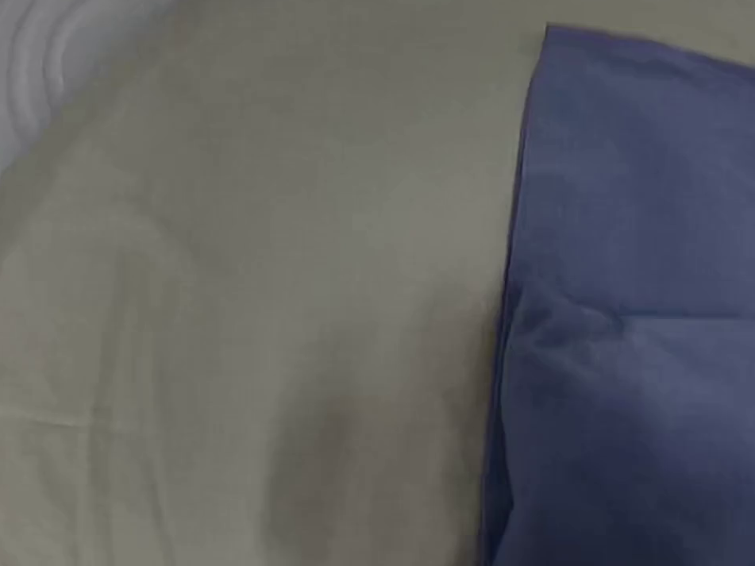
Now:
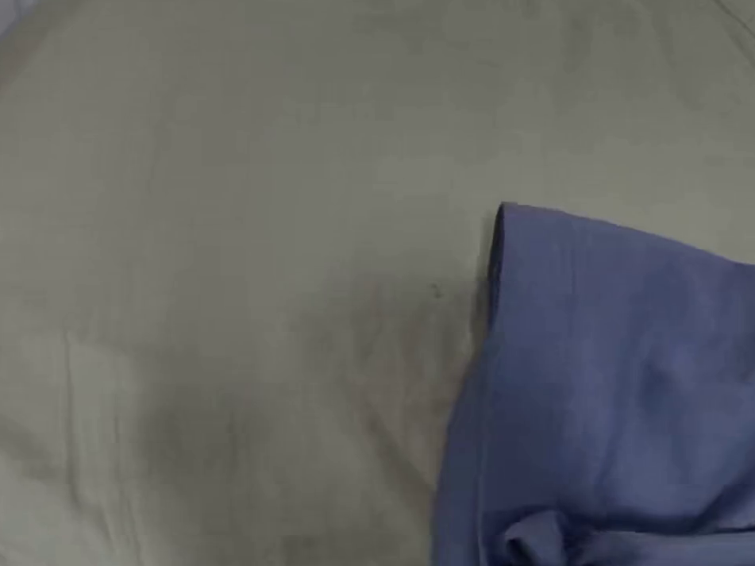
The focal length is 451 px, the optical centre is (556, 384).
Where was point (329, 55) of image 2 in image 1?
[258, 426]
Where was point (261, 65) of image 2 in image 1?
[185, 434]
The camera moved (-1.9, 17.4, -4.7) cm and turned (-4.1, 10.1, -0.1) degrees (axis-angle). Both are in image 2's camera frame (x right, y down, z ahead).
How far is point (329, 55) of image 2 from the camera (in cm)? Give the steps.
Same point in image 1: (258, 426)
Lens distortion: too large to triangulate
Depth by eye ≈ 17.0 cm
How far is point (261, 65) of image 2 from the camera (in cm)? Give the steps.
Same point in image 1: (185, 434)
Lens distortion: too large to triangulate
Depth by eye ≈ 15.9 cm
